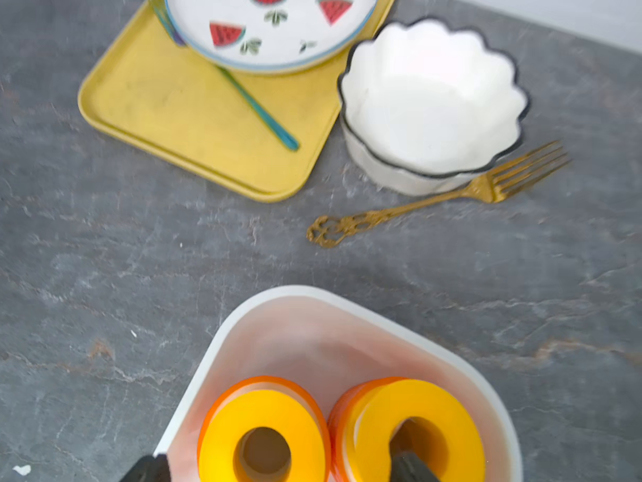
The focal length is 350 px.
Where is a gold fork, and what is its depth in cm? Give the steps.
Location: (439, 202)
Edge pixels: (310, 241), (568, 158)
Size in pixels = sqrt((568 - 310)**2 + (241 - 158)**2) = 271 px
Real size ~ 22.7 cm
Depth = focal length * real size / size in pixels = 350 * 22.7 / 271 = 29.3 cm
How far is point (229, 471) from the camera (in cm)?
16.5
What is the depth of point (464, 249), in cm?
27.2
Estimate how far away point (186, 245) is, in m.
0.281
